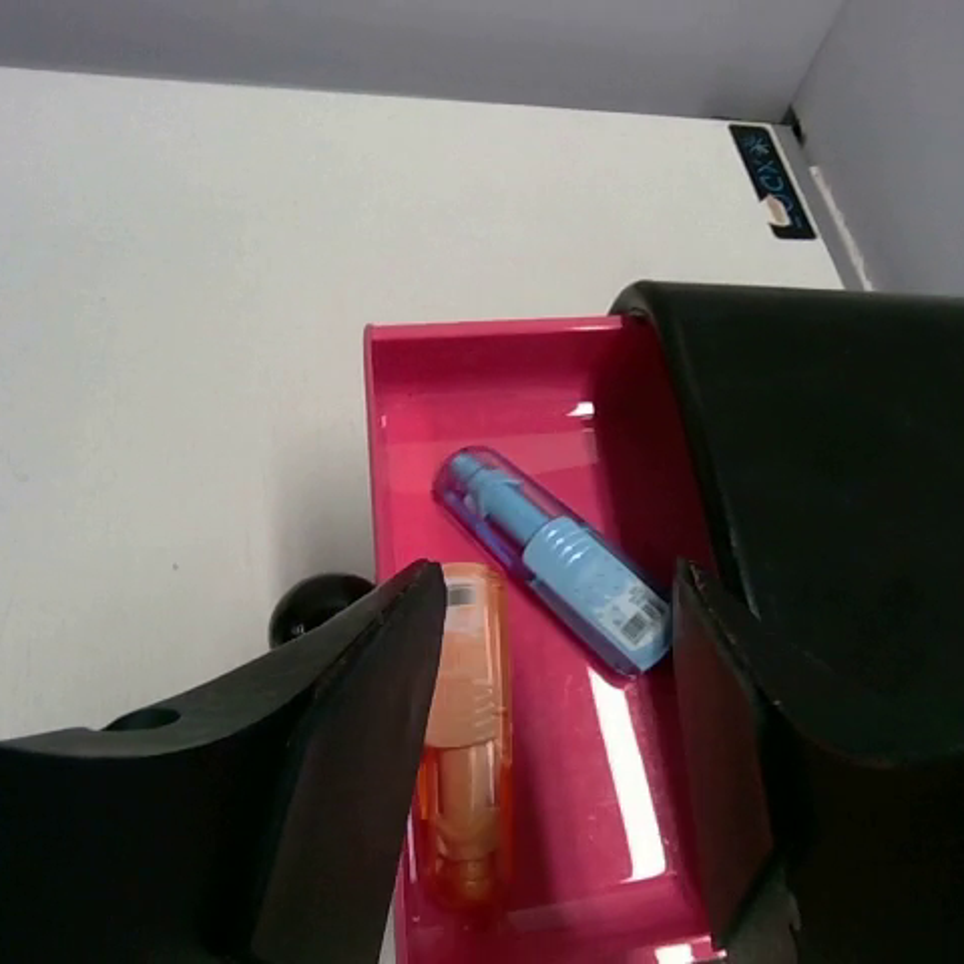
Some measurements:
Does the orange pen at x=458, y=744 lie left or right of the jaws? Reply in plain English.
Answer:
Left, that's it.
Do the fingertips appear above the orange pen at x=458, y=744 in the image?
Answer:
Yes.
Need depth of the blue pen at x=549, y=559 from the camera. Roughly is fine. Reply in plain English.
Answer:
22 centimeters from the camera.
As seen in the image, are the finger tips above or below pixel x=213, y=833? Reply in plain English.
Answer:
In the image, the finger tips are above pixel x=213, y=833.
